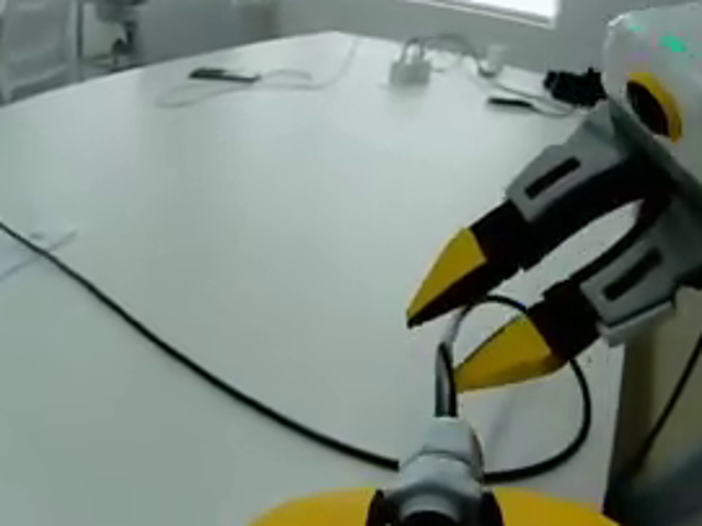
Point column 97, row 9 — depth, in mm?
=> 2750
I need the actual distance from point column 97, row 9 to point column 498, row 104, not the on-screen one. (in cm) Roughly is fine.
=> 263
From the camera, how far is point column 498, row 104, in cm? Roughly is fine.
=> 129
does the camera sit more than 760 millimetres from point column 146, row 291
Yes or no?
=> no
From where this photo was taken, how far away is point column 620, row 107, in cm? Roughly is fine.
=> 19
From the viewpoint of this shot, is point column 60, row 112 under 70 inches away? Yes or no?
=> yes
